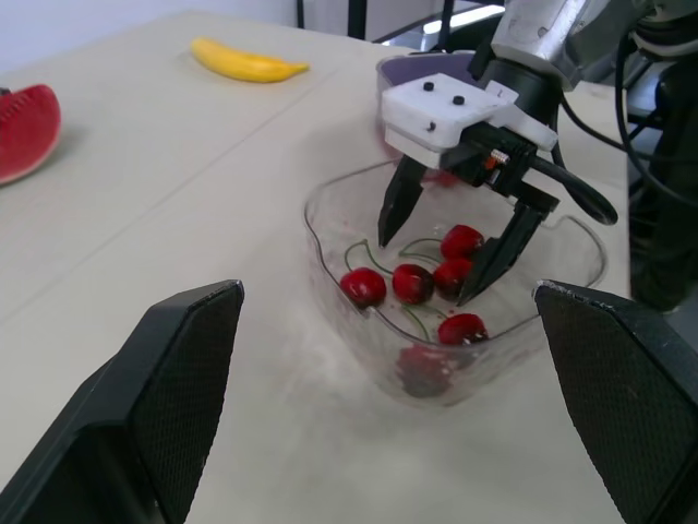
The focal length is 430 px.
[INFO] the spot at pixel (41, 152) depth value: 412 mm
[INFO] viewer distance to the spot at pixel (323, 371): 266 mm
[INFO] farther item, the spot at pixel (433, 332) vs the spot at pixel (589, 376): The spot at pixel (433, 332)
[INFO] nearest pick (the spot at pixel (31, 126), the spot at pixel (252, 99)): The spot at pixel (31, 126)
